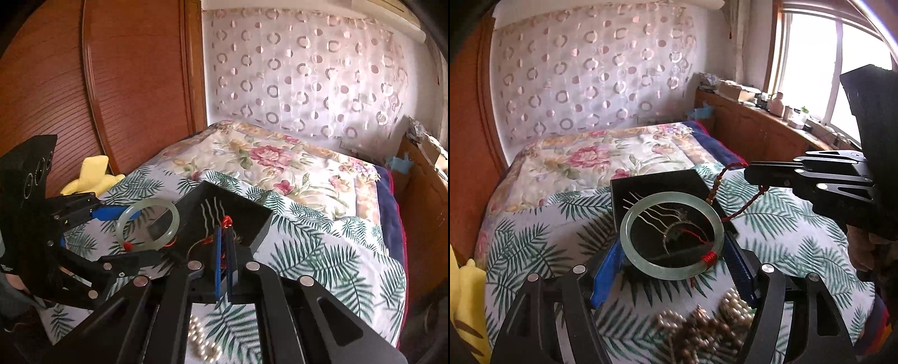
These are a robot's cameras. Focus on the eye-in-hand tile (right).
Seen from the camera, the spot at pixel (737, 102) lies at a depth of 57in.
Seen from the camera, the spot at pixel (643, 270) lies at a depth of 4in.
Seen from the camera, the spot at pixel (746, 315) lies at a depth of 5in.
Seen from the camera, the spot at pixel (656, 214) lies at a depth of 9in.
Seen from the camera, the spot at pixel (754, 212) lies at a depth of 11in.
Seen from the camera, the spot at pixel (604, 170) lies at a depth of 31in.
